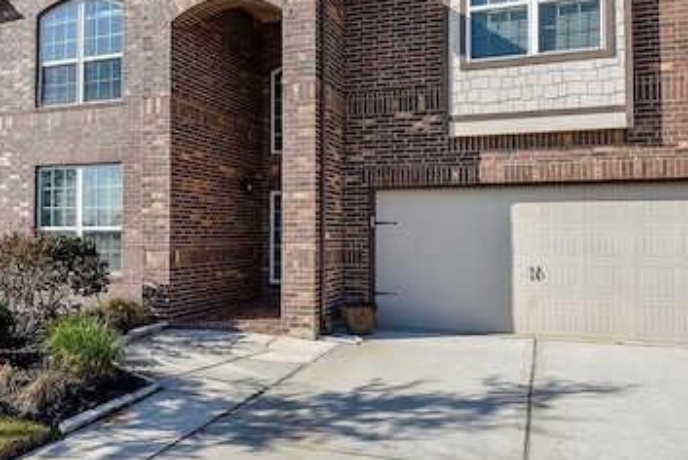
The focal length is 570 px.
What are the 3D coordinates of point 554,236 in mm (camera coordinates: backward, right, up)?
(-8687, 3278, -101)

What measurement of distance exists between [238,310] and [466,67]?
586cm

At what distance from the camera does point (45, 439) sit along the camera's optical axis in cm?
477

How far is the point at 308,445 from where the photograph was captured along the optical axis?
4652 millimetres

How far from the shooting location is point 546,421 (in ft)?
16.8

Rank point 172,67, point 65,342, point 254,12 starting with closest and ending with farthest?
point 65,342 < point 172,67 < point 254,12

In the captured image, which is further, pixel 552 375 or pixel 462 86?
pixel 462 86

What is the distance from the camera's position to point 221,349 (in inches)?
308

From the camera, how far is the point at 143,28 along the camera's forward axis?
10.1m

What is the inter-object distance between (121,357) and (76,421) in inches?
68.9

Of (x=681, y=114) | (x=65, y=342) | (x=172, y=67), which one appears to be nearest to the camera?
(x=65, y=342)

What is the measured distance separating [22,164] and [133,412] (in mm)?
7889

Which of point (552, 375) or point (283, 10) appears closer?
point (552, 375)

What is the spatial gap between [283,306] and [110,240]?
13.2 ft

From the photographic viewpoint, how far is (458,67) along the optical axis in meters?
8.87

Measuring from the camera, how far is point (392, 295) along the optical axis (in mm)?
9510

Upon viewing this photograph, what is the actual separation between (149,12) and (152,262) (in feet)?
14.3

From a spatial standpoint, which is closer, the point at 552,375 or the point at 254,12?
the point at 552,375

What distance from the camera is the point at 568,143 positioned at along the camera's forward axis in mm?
8480

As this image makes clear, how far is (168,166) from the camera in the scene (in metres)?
9.43

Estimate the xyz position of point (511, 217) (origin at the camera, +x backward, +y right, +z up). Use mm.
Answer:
(-8881, 2666, 206)

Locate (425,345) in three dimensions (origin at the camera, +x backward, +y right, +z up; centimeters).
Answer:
(-813, 119, -166)

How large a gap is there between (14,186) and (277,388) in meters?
8.19
